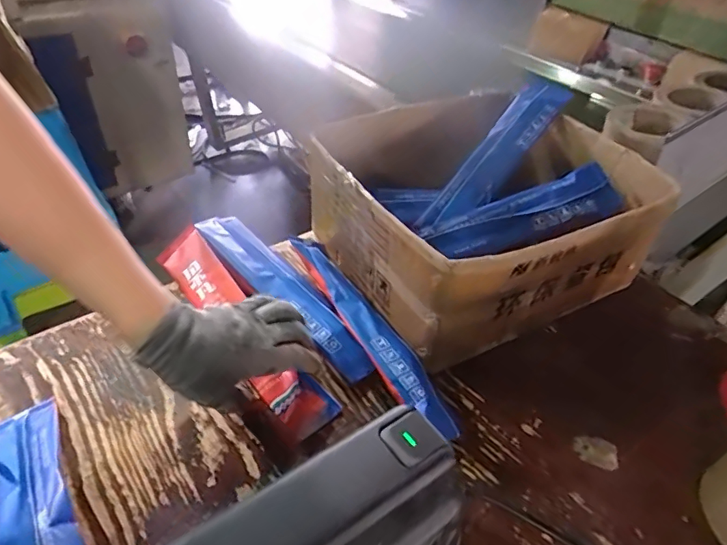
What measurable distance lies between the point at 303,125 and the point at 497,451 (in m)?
1.24

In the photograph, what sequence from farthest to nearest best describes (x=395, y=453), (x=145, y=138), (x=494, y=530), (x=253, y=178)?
(x=253, y=178) > (x=145, y=138) > (x=494, y=530) > (x=395, y=453)

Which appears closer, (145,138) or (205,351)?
(205,351)

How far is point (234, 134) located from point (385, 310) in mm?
1883

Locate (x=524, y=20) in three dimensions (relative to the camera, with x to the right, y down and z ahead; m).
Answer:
(0.382, -0.598, 1.204)

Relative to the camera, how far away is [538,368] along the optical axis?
530mm

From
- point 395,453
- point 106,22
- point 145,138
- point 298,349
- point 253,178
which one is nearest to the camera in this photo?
point 395,453

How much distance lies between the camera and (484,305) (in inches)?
17.88

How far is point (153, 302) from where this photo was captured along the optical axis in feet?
1.26

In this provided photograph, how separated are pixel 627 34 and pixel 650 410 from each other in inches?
34.01

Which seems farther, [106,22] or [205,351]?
[106,22]

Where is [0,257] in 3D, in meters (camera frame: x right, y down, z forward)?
(-0.822, -0.035, 1.147)

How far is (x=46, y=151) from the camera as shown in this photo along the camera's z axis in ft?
1.12

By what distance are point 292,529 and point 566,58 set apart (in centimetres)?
122.3

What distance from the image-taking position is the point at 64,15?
1.30m

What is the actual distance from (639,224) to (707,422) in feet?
0.66

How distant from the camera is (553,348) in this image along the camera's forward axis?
548mm

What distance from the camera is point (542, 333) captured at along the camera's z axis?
549mm

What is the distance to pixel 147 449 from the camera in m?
0.42

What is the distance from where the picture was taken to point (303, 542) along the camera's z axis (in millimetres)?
251

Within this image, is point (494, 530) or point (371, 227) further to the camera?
point (371, 227)

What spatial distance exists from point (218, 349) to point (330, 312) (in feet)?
0.46

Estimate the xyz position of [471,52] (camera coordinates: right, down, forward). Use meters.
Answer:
(0.324, -0.662, 1.527)
